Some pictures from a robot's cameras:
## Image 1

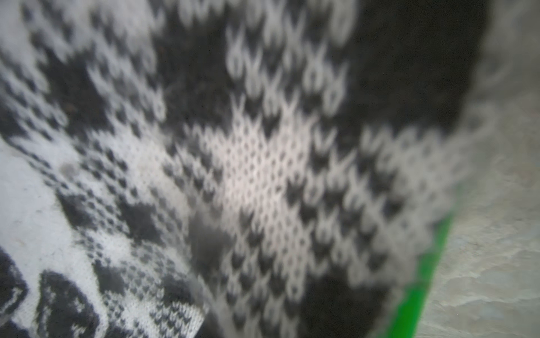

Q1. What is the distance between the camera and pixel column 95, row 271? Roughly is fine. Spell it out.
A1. Eleven centimetres

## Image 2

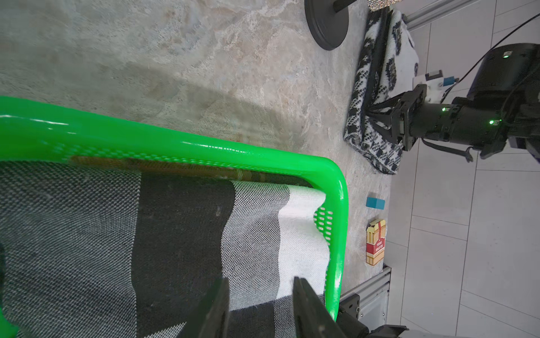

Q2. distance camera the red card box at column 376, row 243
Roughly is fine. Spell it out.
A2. Fifty-one centimetres

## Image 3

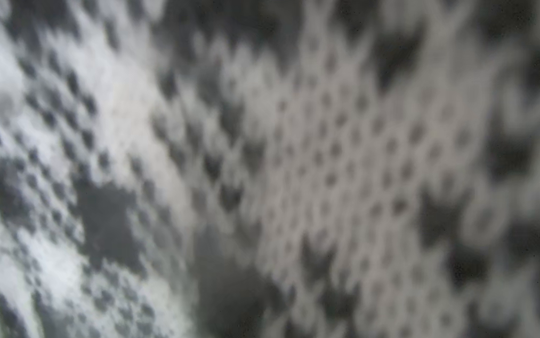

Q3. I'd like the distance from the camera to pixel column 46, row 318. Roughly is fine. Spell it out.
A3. Twelve centimetres

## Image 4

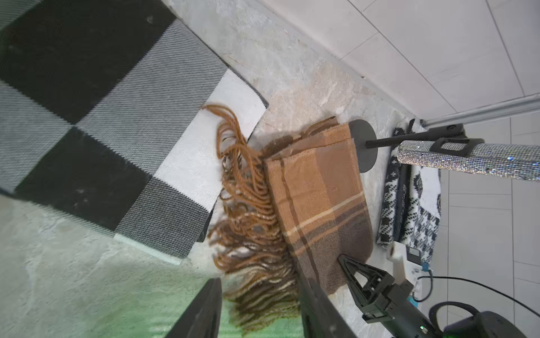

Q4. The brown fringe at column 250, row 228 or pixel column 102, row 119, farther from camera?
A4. The brown fringe at column 250, row 228

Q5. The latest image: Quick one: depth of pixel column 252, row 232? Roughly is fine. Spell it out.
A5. Twenty-seven centimetres

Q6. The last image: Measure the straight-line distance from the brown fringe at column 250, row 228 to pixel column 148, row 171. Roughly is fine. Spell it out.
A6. Fifteen centimetres

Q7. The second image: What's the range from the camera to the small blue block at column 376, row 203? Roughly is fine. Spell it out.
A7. Forty-nine centimetres

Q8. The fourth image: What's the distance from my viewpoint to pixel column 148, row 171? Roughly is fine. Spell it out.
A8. Twenty centimetres

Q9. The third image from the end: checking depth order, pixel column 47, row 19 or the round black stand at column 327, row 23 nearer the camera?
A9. Pixel column 47, row 19

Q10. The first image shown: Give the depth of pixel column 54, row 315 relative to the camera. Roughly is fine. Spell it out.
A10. Eleven centimetres

